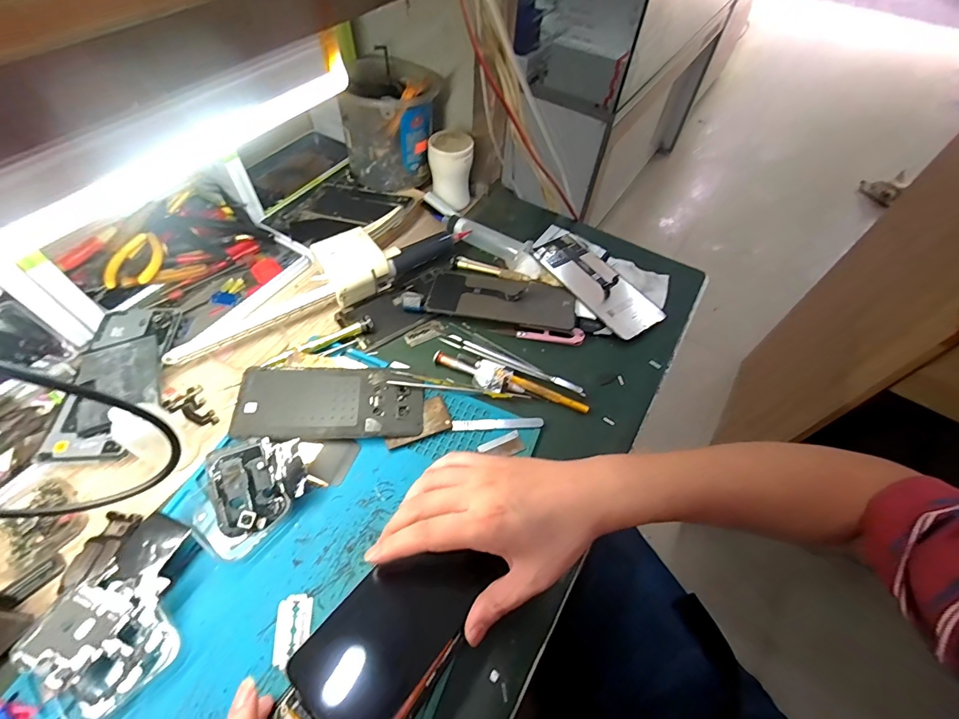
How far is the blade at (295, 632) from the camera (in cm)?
29.8
